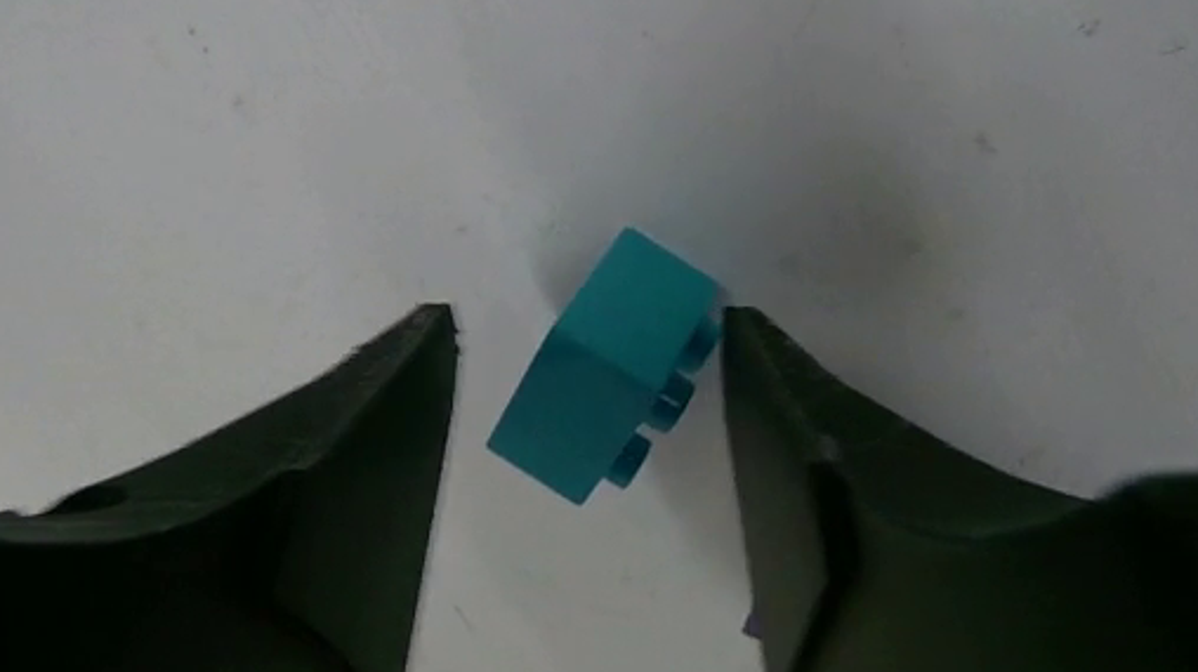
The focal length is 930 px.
From this photo, how wide is the teal lego at <616, 364>? A rough figure will do.
25 mm

Compute the depth of the teal lego at <616, 364> in camera coordinates. A rough figure will do.
138 mm

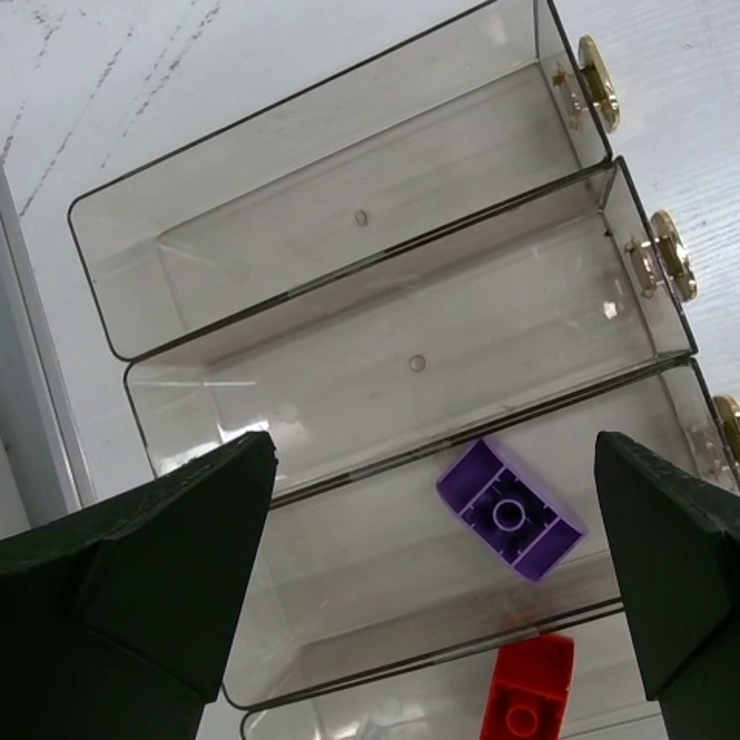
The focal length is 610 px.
Compute the depth of the red lego at <532, 674> in camera coordinates. A rough figure will do.
253 mm

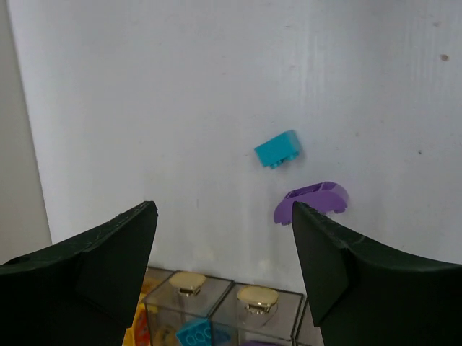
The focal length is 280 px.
Compute the depth of the purple lego at <326, 196> in camera coordinates. A rough figure will do.
230 mm

